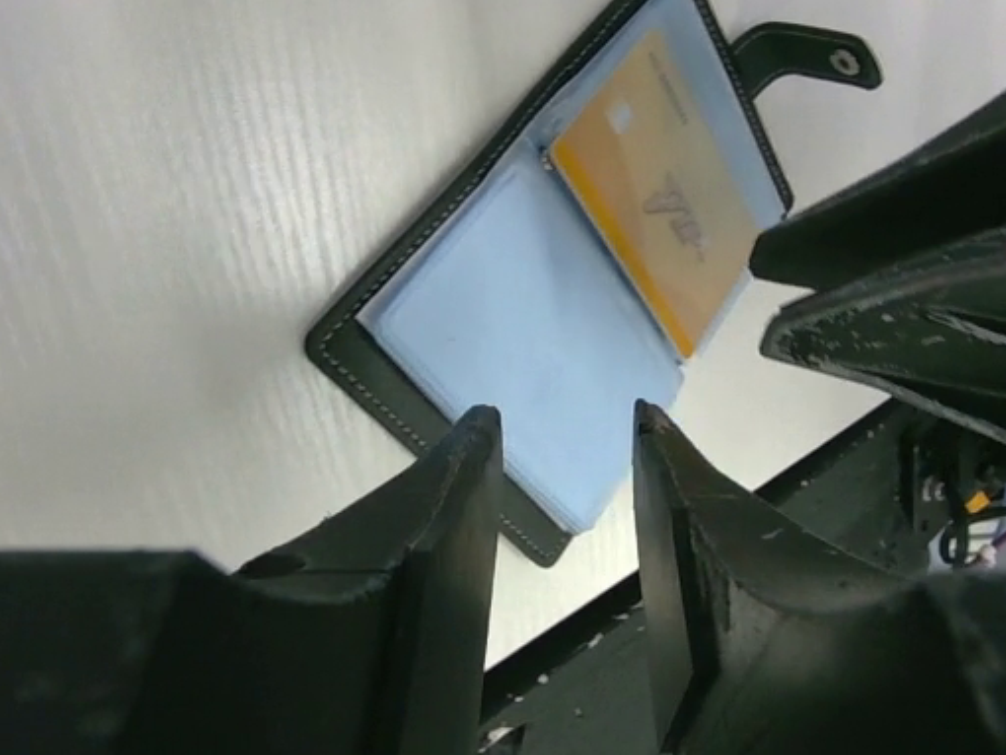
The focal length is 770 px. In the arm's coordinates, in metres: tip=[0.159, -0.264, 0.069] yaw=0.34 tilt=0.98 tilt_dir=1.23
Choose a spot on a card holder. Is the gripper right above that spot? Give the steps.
Card holder: pixel (346, 343)
Where the gripper would land: (428, 380)
Gap right in the image ≈ -0.018 m
Gap up in the image ≈ 0.011 m
Image right, in the arm's axes = (cos(yaw), sin(yaw)) = (cos(0.34), sin(0.34)) = (0.943, 0.333)
Image up, in the arm's axes = (-sin(yaw), cos(yaw)) = (-0.333, 0.943)
Move = gap right × image right + gap up × image up = -0.018 × (0.943, 0.333) + 0.011 × (-0.333, 0.943) = (-0.021, 0.004) m
Target = tip + move = (0.159, -0.264) + (-0.021, 0.004) = (0.138, -0.260) m
Distance to move = √((-0.021)² + 0.004²) = 0.021 m
Lined up (within 0.02 m)? 0.021 ≥ 0.02, so no
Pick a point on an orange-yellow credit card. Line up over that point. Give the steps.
Orange-yellow credit card: pixel (640, 160)
Where the gripper would land: (428, 380)
Gap right in the image ≈ 0.070 m
Gap up in the image ≈ 0.054 m
Image right, in the arm's axes = (cos(yaw), sin(yaw)) = (cos(0.34), sin(0.34)) = (0.943, 0.333)
Image up, in the arm's axes = (-sin(yaw), cos(yaw)) = (-0.333, 0.943)
Move = gap right × image right + gap up × image up = 0.070 × (0.943, 0.333) + 0.054 × (-0.333, 0.943) = (0.048, 0.074) m
Target = tip + move = (0.159, -0.264) + (0.048, 0.074) = (0.207, -0.190) m
Distance to move = √(0.048² + 0.074²) = 0.088 m
Already lined up (within 0.02 m)? 0.088 ≥ 0.02, so no
